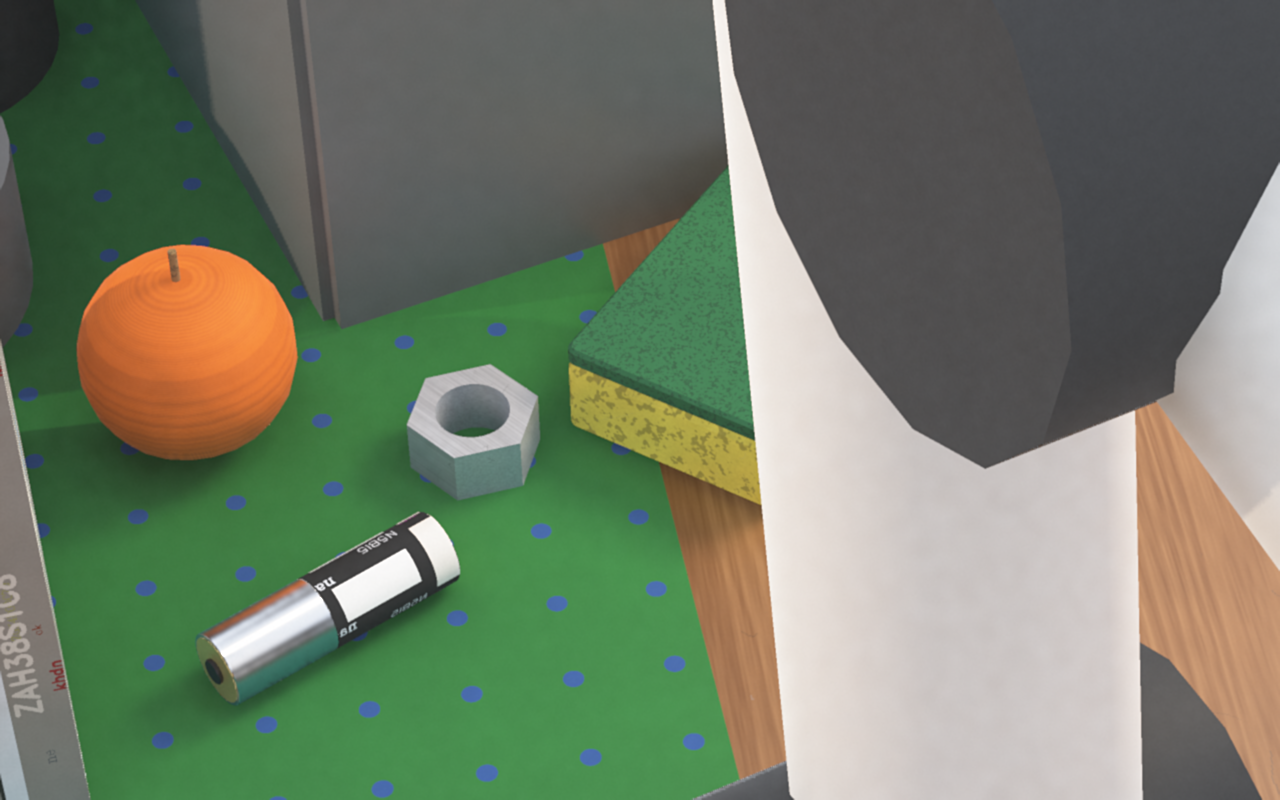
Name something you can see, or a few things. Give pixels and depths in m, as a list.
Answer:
- battery (327, 608): 0.932 m

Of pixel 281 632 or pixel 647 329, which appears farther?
pixel 647 329

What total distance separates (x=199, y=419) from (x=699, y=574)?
0.460 ft

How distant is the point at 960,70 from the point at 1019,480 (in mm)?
209

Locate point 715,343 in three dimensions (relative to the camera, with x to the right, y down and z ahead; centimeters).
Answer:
(2.1, -1.5, 98.1)

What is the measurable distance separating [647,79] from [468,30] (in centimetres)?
6.5

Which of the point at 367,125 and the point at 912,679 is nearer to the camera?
the point at 912,679

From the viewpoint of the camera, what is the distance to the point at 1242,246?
1.479 ft

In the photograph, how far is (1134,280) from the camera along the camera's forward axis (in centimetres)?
44.7

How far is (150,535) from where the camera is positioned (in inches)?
38.47

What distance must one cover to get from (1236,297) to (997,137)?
3.7 centimetres

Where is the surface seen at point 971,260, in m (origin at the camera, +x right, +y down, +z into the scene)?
(0.043, -0.018, 0.466)

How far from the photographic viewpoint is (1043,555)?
26.04 inches

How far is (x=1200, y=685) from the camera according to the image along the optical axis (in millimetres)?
932

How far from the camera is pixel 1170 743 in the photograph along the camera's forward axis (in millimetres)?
736

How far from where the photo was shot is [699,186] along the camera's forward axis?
3.472ft

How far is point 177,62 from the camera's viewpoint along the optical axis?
3.644ft

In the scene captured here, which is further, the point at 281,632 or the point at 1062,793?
the point at 281,632
